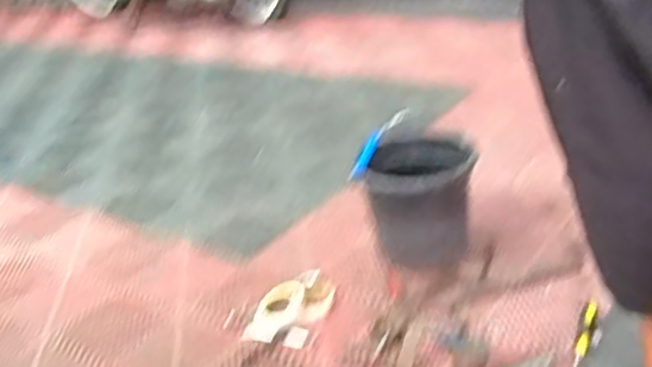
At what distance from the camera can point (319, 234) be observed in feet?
5.776

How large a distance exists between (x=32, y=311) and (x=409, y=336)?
867mm

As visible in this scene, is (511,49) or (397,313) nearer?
(397,313)

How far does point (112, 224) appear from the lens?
199.7 cm

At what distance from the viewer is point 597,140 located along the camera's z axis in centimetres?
56.2

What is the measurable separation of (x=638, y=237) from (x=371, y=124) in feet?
6.130

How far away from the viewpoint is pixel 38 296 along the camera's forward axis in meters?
1.716

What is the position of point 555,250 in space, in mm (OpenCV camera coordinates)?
(498, 146, 1548)

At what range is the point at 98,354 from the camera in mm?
1480

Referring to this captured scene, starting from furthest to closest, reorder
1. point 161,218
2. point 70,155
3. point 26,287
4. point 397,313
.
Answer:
point 70,155 → point 161,218 → point 26,287 → point 397,313

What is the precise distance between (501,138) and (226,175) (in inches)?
33.06

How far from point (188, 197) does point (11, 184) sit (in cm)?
63.6

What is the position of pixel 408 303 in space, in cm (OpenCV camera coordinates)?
(16.6, 23.8, 144.0)

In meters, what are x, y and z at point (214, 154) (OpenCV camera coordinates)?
(-0.360, -0.095, 2.407)

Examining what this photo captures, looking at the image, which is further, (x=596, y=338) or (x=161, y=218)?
(x=161, y=218)

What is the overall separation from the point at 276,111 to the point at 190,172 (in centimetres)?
50.2

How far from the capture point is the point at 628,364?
120.8cm

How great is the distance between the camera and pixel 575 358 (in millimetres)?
1234

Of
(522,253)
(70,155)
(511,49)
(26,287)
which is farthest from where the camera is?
(511,49)

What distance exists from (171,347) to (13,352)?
34.9 cm

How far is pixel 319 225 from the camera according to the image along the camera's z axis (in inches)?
71.11

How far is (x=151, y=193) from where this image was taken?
218.1 cm
